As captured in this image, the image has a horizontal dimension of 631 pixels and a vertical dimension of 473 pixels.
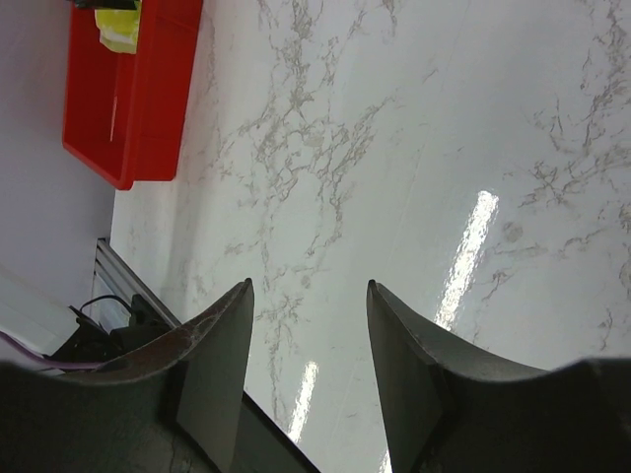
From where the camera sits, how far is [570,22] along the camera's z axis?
0.733ft

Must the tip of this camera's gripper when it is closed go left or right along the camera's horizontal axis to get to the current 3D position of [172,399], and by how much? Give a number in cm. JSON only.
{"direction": "left", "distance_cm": 2.2}

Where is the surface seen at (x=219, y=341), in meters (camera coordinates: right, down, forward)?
(-0.023, 0.026, 0.096)

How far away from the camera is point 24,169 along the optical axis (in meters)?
0.662

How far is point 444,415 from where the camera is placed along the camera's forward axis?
0.063 meters

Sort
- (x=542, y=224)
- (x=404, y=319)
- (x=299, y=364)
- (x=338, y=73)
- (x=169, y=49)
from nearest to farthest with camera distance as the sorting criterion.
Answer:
(x=404, y=319)
(x=542, y=224)
(x=338, y=73)
(x=299, y=364)
(x=169, y=49)

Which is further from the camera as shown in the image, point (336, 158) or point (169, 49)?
point (169, 49)

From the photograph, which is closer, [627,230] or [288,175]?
[627,230]

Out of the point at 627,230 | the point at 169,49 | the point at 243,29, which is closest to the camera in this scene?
the point at 627,230

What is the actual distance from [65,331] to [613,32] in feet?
1.948

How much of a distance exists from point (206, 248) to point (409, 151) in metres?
0.306

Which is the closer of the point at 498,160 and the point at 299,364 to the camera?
the point at 498,160

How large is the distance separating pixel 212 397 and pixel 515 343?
225 mm

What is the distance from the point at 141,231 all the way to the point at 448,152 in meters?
0.531

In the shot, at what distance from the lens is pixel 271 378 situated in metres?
0.420

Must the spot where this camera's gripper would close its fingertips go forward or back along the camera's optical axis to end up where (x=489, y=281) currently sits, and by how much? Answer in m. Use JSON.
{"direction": "forward", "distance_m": 0.110}

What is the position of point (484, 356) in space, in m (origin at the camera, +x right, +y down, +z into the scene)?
(0.035, 0.025, 0.079)

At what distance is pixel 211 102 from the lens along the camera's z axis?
484mm

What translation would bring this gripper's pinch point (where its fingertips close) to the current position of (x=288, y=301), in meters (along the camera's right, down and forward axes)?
(-0.024, 0.045, 0.249)

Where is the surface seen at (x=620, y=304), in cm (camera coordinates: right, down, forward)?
(17.0, 3.7, 21.1)

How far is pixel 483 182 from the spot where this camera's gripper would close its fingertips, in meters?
0.171

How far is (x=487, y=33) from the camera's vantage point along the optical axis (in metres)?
0.255

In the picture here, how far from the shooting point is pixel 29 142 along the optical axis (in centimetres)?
65.2

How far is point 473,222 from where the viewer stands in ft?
0.871

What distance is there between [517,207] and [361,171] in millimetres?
128

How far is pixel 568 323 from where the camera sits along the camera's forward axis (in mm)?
229

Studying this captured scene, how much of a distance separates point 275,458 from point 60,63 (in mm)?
695
